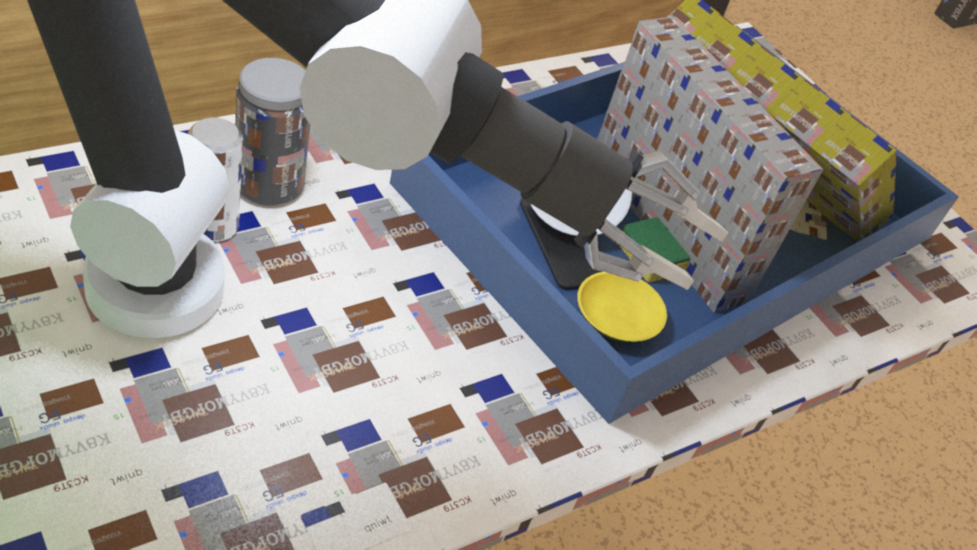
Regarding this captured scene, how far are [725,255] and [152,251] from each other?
609mm

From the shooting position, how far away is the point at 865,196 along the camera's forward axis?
1.223m

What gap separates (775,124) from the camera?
1.127 m

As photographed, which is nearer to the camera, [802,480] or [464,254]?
[464,254]

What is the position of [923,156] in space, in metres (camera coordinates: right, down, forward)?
(1.205, -0.328, 2.916)

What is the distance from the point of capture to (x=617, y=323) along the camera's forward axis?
3.824 feet

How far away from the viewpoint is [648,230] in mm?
1246

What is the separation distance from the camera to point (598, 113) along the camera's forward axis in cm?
142.8

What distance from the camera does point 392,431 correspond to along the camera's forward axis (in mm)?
1017

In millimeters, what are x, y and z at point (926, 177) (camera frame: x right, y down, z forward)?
(565, -126, 1360)

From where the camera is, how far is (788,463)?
2.075 m

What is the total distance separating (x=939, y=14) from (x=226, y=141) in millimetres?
3092

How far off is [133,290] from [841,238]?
34.10 inches

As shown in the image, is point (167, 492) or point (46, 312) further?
point (46, 312)

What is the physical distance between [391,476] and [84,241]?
0.356 meters

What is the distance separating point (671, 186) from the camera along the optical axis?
1231 mm

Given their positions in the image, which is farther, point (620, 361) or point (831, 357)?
point (831, 357)
